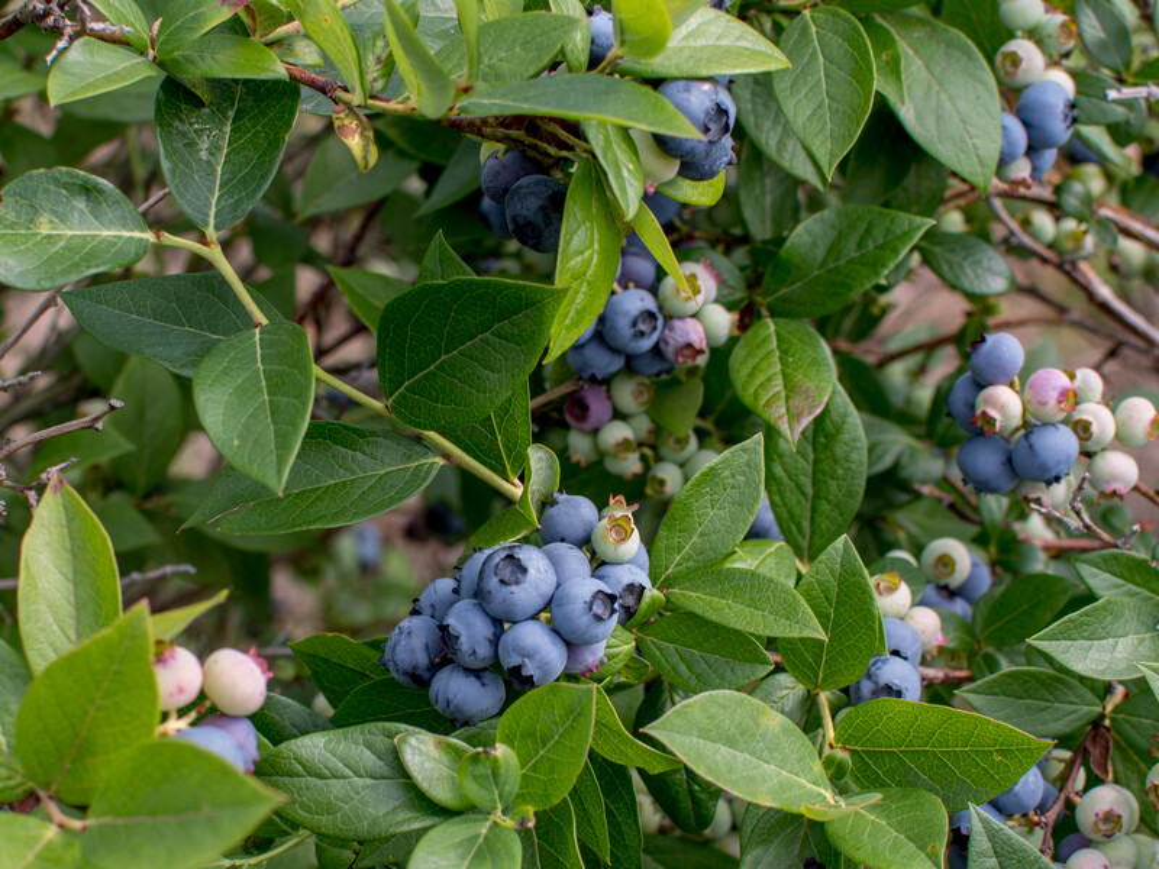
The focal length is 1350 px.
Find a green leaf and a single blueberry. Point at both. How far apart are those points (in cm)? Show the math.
Green leaf: pixel (322, 483), depth ≈ 27.1 cm
Single blueberry: pixel (516, 582), depth ≈ 24.9 cm
Difference across the image ≈ 4.4 cm
Depth difference = 27.1 − 24.9 = 2.2 cm
Straight-line distance = √(difference across the image² + depth difference²) = √(4.4² + 2.2²) = 4.9 cm
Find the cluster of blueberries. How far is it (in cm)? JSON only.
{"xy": [520, 607], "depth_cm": 24.9}
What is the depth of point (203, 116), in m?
0.274
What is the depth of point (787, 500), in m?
0.330
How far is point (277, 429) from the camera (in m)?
0.235
